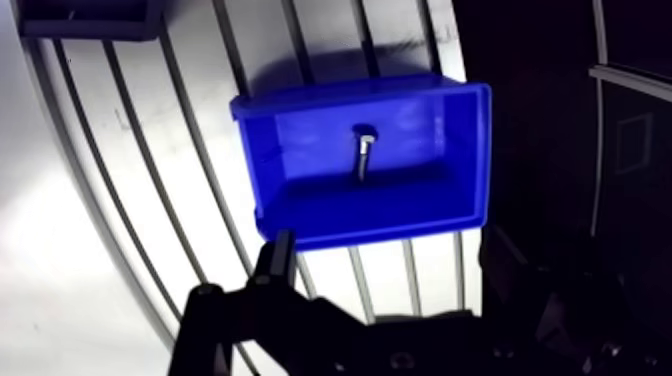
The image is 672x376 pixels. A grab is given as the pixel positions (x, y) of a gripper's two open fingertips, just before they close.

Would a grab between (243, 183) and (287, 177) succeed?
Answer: Yes

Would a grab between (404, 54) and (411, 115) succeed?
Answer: Yes

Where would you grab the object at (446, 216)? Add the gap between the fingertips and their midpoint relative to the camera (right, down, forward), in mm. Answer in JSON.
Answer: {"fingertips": [[351, 74], [361, 107]], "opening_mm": 24, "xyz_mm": [23, -67, 250]}

